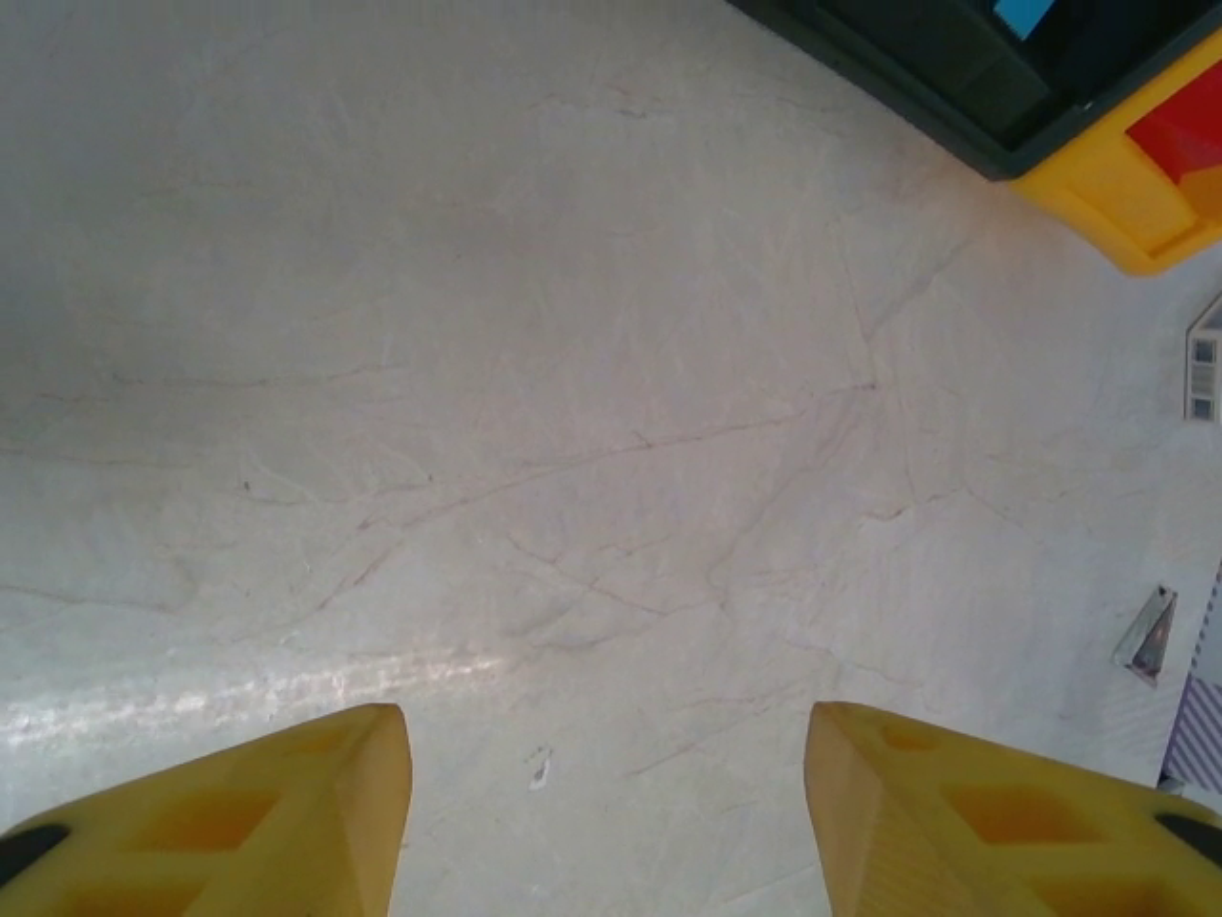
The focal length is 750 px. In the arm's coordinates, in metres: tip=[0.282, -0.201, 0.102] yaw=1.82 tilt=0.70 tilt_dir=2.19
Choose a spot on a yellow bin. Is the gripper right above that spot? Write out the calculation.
Yellow bin: pixel (1148, 220)
Going straight down, the gripper lands at: (359, 564)
Offset right in the image ≈ 0.271 m
Offset up in the image ≈ 0.079 m
Image right, in the arm's axes = (cos(yaw), sin(yaw)) = (cos(1.82), sin(1.82)) = (-0.247, 0.969)
Image up, in the arm's axes = (-sin(yaw), cos(yaw)) = (-0.969, -0.247)
Move = offset right × image right + offset up × image up = 0.271 × (-0.247, 0.969) + 0.079 × (-0.969, -0.247) = (-0.143, 0.243) m
New position = tip + move = (0.282, -0.201) + (-0.143, 0.243) = (0.139, 0.042) m
Length of the move = √((-0.143)² + 0.243²) = 0.282 m
Lined up (within 0.02 m)? 0.282 ≥ 0.02, so no
